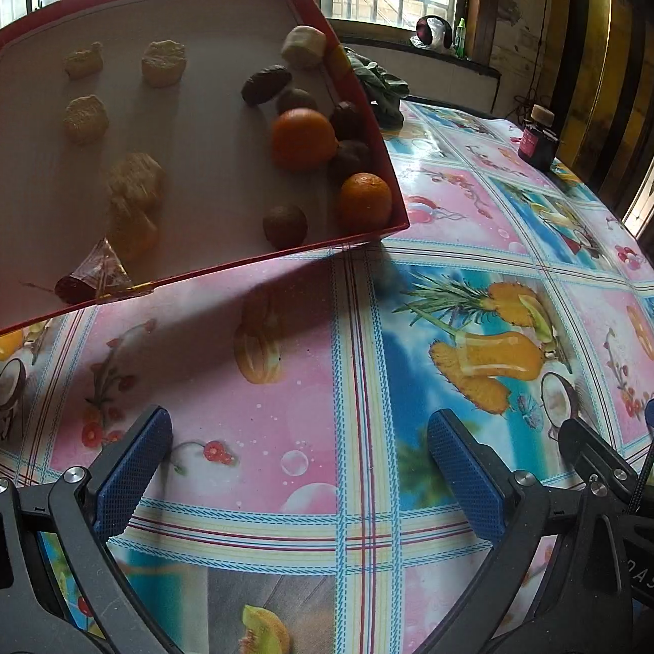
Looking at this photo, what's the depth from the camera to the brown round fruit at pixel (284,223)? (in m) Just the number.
0.134

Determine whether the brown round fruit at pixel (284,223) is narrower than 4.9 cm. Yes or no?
Yes.

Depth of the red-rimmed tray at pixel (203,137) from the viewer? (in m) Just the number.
0.125

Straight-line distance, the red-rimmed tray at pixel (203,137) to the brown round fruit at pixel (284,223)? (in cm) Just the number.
6.1

